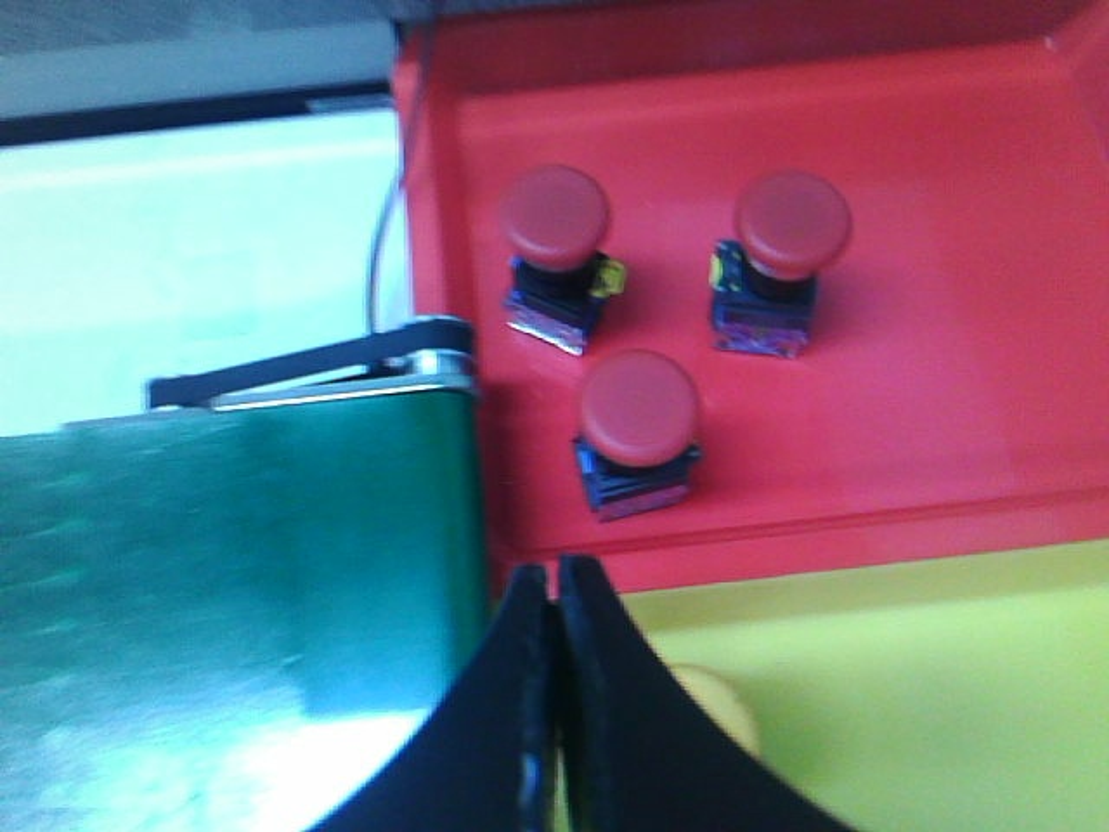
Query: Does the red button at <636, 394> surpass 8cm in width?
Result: no
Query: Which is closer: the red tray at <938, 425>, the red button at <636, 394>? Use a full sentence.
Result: Between the red tray at <938, 425> and the red button at <636, 394>, the lens is nearest to the red button.
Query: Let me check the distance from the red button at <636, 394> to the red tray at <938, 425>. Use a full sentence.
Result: In the real scene, the red button at <636, 394> and the red tray at <938, 425> are separated by 14.8cm, point to point.
